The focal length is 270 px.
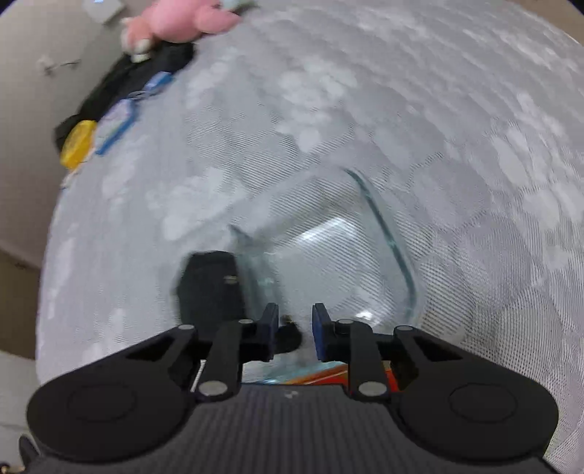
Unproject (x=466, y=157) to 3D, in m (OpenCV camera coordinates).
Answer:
(0.162, -0.083, 0.205)

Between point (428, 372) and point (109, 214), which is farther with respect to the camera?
point (109, 214)

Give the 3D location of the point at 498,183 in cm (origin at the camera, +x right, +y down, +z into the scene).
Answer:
(18.2, -5.5, 18.4)

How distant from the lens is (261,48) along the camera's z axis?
1.410 feet

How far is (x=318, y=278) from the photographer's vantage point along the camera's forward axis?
0.220 m

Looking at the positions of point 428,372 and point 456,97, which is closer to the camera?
point 428,372

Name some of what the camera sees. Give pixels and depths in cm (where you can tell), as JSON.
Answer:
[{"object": "beige wall", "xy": [43, 28]}, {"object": "grey floral quilted mattress", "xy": [365, 109], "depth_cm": 26.9}]

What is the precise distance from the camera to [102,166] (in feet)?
1.668

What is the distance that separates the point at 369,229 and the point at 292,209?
0.076m

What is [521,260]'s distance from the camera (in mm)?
157

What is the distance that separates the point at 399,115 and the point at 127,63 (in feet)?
3.217

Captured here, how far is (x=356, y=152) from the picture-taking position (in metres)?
0.252

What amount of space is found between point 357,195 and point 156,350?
8.07 inches

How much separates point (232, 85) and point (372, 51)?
0.237 meters

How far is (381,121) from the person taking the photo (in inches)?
10.00

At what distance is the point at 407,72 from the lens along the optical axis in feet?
0.881

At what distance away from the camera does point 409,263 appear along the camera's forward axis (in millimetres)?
195

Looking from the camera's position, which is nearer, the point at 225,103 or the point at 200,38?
the point at 225,103
